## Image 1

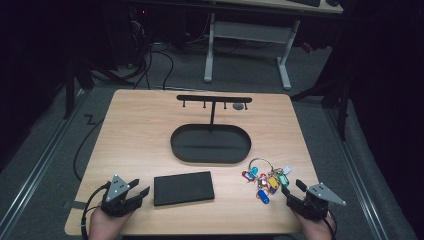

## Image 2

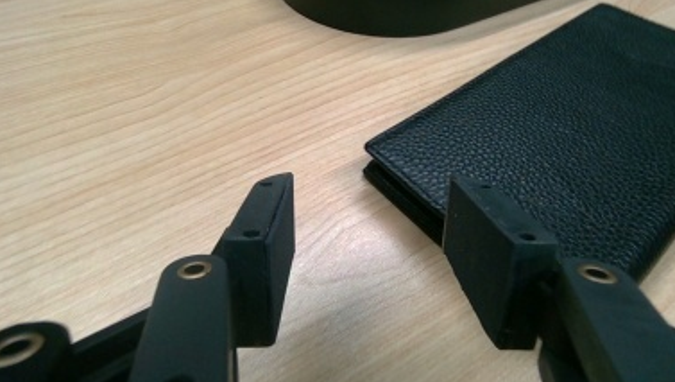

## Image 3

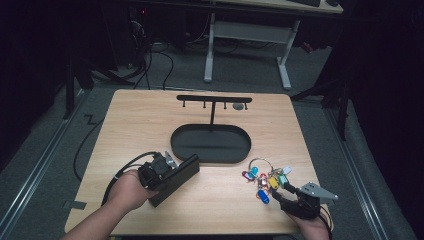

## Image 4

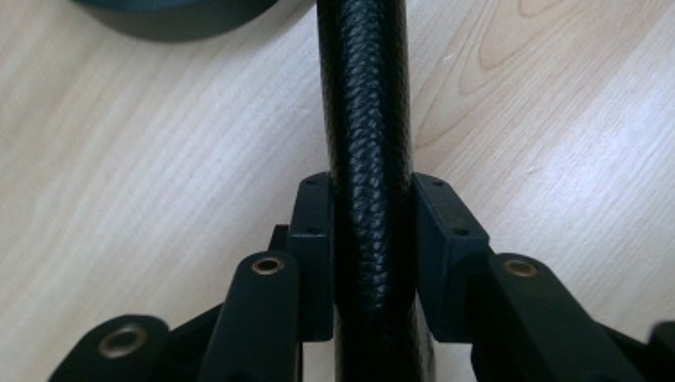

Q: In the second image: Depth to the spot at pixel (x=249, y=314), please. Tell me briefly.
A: The depth of the spot at pixel (x=249, y=314) is 77 mm.
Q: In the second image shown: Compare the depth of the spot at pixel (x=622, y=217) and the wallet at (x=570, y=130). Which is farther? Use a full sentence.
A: In terms of distance to the camera, between the spot at pixel (x=622, y=217) and the wallet at (x=570, y=130) the larger belongs to the wallet at (x=570, y=130).
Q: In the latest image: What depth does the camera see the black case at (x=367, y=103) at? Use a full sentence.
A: From where the picture was taken, the black case at (x=367, y=103) is about 92 mm away.
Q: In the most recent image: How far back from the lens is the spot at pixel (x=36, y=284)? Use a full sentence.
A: The range from the camera to the spot at pixel (x=36, y=284) is 186 mm.
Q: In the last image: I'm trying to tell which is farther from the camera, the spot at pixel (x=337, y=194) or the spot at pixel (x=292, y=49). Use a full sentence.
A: Of the spot at pixel (x=337, y=194) and the spot at pixel (x=292, y=49), the camera is farther from the spot at pixel (x=292, y=49).
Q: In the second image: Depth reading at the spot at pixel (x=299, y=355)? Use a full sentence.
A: From the lens, the spot at pixel (x=299, y=355) is about 118 mm away.
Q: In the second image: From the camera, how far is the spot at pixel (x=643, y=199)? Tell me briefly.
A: The depth of the spot at pixel (x=643, y=199) is 142 mm.
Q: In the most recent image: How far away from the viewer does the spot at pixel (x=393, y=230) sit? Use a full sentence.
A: The camera's distance to the spot at pixel (x=393, y=230) comes out to 92 mm.
